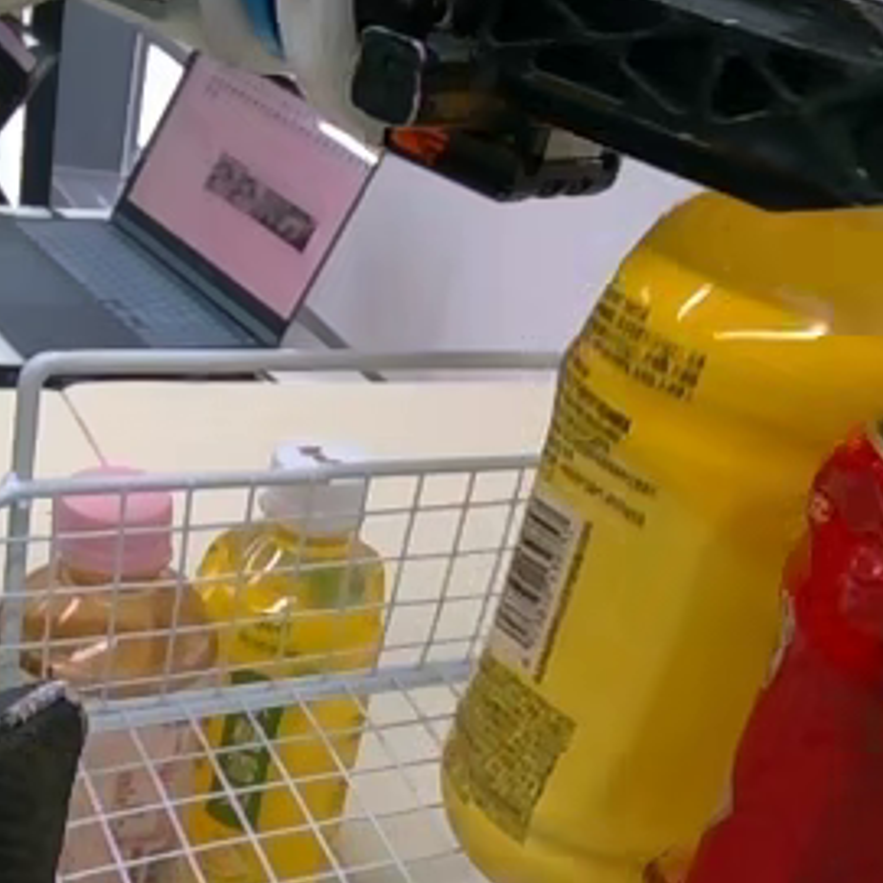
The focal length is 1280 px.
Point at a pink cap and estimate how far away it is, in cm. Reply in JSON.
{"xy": [131, 549], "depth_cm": 32.8}
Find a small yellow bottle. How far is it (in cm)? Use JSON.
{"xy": [291, 581], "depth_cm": 37.3}
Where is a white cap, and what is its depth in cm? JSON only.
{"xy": [311, 506], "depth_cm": 36.3}
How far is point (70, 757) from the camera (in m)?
0.098
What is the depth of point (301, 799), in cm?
39.8
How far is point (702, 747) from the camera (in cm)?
22.2
